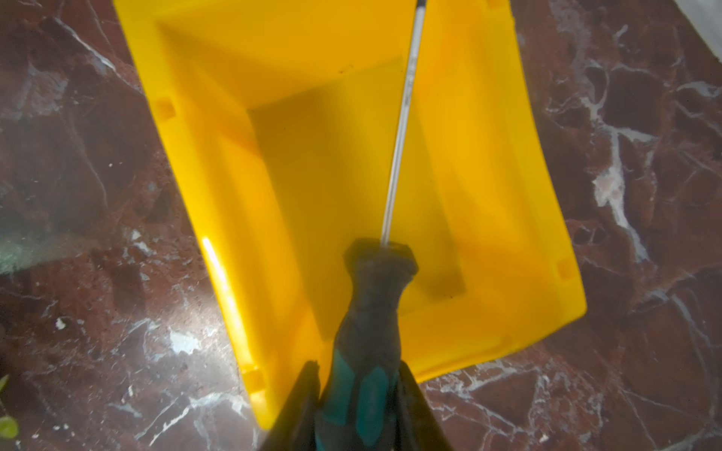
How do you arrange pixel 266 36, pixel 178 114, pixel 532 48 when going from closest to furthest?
pixel 178 114 → pixel 266 36 → pixel 532 48

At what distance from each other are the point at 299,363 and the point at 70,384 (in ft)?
0.58

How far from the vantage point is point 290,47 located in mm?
114

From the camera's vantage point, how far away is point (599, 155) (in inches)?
6.40

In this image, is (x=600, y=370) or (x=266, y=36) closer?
(x=266, y=36)

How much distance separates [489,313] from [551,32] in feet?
0.54

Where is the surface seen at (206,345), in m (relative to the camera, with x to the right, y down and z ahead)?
(-0.098, 0.073, 0.167)

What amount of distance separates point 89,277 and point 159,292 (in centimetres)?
4.5

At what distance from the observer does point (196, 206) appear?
0.08m

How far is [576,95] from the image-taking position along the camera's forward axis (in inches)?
6.29

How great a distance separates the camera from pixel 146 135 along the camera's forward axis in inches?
6.24

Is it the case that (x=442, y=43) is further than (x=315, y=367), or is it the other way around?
(x=442, y=43)

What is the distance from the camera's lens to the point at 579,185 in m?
0.16

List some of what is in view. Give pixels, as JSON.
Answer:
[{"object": "screwdriver", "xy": [375, 296]}]

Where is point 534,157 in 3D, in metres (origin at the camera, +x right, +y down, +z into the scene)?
(0.059, -0.021, 0.083)

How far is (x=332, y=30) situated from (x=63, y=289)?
0.22 metres

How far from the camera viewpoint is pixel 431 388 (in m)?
0.17

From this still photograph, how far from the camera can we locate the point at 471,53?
0.10m
